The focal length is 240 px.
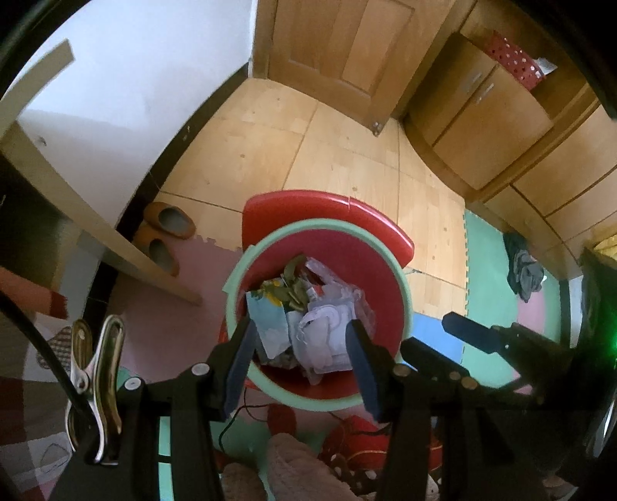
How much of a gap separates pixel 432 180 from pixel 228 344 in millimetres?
1310

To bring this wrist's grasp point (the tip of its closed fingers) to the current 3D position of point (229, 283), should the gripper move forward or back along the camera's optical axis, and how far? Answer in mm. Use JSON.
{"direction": "forward", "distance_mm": 151}

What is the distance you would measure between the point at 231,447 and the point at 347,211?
2.576 feet

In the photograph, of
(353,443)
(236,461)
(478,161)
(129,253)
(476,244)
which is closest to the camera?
(129,253)

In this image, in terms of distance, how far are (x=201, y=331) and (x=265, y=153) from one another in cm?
74.8

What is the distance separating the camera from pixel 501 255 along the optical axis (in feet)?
3.340

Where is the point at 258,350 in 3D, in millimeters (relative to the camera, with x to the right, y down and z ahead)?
(-58, 124, 318)

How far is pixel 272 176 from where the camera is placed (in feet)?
2.949

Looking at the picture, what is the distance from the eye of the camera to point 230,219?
0.817m

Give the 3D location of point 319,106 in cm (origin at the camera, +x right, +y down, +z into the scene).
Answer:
(11.2, -86.3, 109.2)

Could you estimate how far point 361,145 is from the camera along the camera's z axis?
1.040 metres

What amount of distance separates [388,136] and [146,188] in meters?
1.210

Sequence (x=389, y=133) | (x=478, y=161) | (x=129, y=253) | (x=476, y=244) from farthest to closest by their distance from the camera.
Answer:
1. (x=389, y=133)
2. (x=476, y=244)
3. (x=478, y=161)
4. (x=129, y=253)

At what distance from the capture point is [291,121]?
40.18 inches

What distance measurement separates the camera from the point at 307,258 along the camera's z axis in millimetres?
390

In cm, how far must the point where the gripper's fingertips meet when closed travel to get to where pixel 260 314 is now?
21.5

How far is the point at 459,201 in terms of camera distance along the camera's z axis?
1.060 metres

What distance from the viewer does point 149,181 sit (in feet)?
2.371

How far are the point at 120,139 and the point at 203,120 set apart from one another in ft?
1.740

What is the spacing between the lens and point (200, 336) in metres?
0.684

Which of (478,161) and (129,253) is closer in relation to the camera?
(129,253)

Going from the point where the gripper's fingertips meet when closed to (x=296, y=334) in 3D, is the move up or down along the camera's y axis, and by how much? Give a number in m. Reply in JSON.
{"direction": "down", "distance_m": 0.073}

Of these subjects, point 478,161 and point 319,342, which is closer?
point 319,342

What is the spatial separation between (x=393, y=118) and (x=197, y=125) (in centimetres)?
111.7

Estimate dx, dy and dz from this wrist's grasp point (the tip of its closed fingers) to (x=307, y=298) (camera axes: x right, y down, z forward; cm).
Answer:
(1.5, 2.4, 26.9)

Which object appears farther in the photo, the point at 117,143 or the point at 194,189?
the point at 194,189

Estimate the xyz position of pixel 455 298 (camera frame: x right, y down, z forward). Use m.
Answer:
(0.697, 0.154, 0.876)
